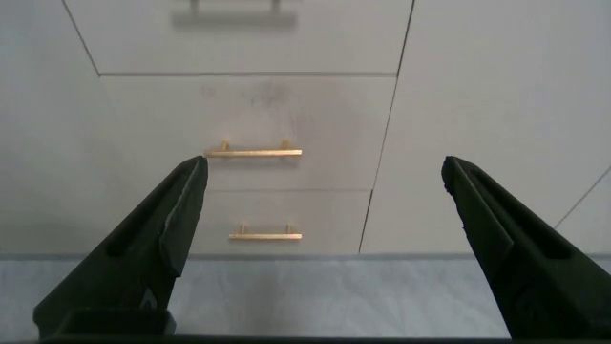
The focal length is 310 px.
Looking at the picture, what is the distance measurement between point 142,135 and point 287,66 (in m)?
0.256

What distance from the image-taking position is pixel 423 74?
0.423 meters

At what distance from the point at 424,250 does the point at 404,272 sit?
0.079m

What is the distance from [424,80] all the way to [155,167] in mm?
452

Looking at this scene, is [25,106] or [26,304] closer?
[25,106]

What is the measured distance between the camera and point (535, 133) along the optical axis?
504 millimetres

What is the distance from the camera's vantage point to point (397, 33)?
15.10 inches

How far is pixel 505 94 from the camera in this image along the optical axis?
1.473 ft

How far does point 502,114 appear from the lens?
18.71 inches

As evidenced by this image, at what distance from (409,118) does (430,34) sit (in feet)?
0.419

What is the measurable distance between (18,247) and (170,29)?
69.0cm

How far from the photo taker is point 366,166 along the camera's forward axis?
1.797ft

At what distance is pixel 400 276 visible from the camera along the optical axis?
733mm

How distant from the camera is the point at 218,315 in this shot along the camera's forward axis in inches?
26.63

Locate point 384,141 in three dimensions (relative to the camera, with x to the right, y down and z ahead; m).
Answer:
(0.130, -0.047, 0.508)

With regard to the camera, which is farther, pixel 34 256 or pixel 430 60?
pixel 34 256

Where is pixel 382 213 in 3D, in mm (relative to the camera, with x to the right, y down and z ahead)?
(162, 88, 646)

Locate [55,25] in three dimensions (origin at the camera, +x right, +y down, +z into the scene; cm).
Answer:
(-29.4, -17.2, 36.6)

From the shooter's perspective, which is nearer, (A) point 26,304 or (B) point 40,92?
(B) point 40,92

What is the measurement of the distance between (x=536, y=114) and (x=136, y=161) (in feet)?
2.113

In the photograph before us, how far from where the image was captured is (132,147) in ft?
1.646
